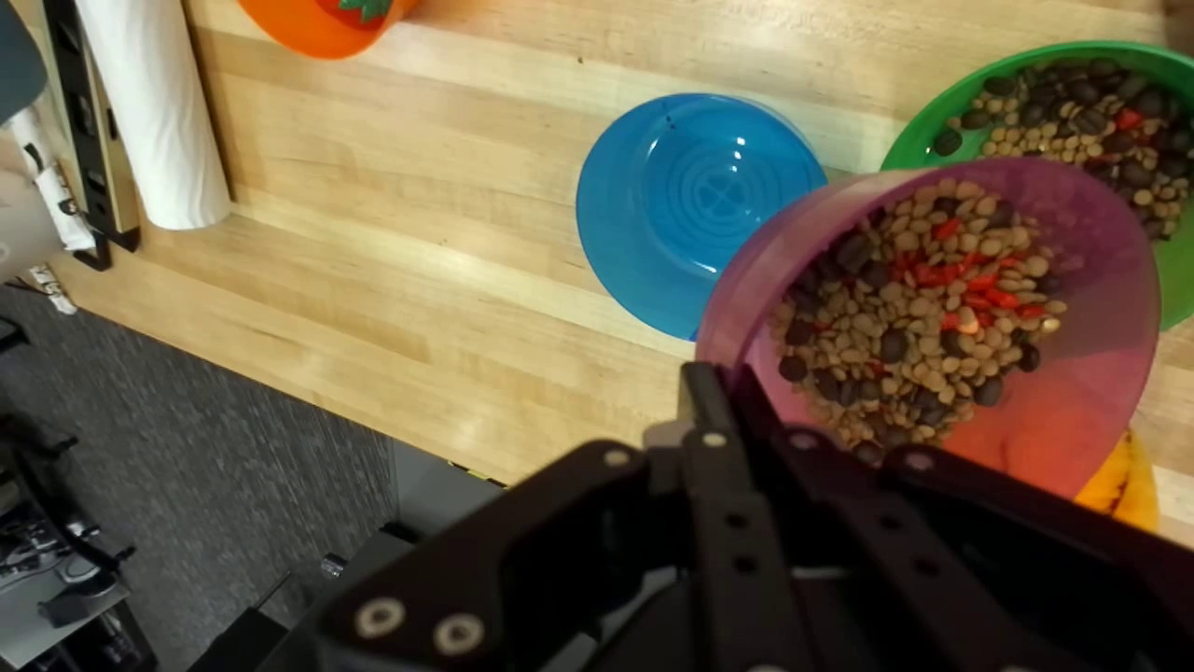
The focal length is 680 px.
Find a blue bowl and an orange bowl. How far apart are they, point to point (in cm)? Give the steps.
Blue bowl: pixel (698, 164), depth ≈ 33.6 cm
Orange bowl: pixel (321, 29), depth ≈ 34.2 cm
Offset across the image ≈ 20.0 cm
Depth offset = 34.2 − 33.6 = 0.6 cm
Straight-line distance = √(offset across the image² + depth offset²) = √(20.0² + 0.6²) = 20.0 cm
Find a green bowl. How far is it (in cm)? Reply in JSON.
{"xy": [1154, 62], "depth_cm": 22.6}
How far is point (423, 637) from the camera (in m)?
0.081
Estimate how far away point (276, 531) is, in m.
3.060
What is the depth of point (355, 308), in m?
0.505
